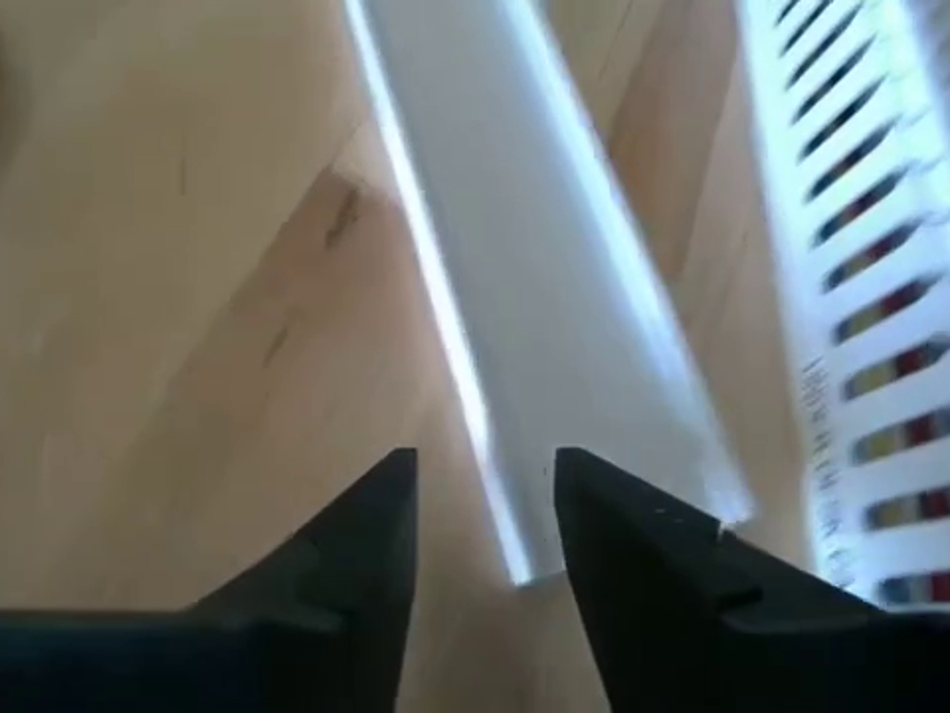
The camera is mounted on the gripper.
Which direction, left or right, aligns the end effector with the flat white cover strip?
right

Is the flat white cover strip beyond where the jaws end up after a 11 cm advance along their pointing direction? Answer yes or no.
no

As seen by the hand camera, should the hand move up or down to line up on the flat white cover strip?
up

